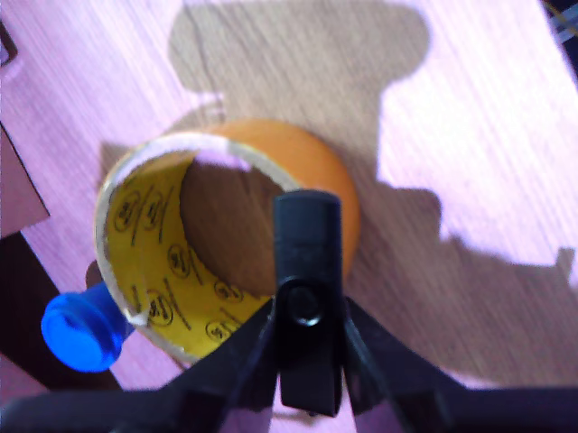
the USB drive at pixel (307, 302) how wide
1.9 centimetres
